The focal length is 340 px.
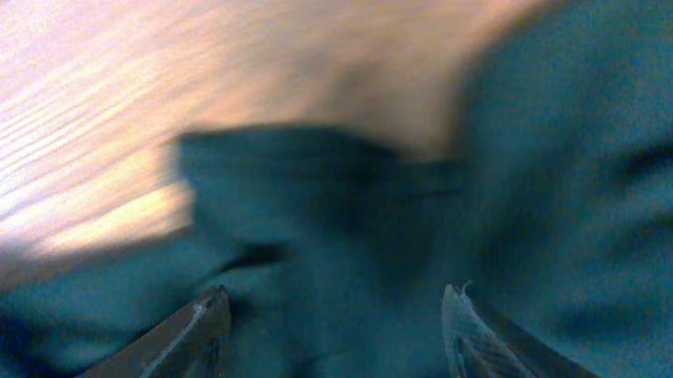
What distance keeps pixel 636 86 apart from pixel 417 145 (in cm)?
12.0

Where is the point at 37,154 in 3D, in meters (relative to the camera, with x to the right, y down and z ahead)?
(-0.197, -0.022, 0.225)

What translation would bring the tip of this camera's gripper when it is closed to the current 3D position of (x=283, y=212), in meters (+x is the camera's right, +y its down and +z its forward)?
(-0.029, -0.020, 0.104)

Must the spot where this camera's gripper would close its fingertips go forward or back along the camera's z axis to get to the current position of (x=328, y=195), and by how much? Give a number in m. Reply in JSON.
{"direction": "forward", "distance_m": 0.103}

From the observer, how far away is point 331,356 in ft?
0.634

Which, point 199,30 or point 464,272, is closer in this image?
point 464,272

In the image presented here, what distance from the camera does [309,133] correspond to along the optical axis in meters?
0.201

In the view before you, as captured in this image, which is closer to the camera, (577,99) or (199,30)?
(577,99)

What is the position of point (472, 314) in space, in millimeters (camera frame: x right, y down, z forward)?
(31, 28, 75)

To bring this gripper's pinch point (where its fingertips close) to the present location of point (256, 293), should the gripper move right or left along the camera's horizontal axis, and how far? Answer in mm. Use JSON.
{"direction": "left", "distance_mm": 44}

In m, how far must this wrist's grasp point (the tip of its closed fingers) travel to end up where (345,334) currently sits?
0.110

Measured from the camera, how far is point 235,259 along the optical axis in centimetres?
20.1

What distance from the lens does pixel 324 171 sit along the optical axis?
0.198m

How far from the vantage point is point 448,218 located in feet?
0.638

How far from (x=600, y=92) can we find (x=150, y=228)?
10.71 inches

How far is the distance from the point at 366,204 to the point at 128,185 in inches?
5.88

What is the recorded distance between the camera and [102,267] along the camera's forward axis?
21.1 cm

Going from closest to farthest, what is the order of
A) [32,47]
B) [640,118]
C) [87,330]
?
[640,118]
[87,330]
[32,47]

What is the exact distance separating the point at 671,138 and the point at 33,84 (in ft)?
1.269

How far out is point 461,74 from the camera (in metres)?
0.192

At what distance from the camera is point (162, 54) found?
21.8cm

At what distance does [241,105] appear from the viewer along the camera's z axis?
20.8 cm

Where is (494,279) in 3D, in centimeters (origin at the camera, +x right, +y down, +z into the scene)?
(9.2, 5.3, 19.2)

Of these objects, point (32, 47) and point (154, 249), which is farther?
point (32, 47)

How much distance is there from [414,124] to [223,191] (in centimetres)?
11.9

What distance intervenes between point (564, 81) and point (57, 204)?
0.317 meters

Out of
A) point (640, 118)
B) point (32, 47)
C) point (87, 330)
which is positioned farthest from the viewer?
point (32, 47)
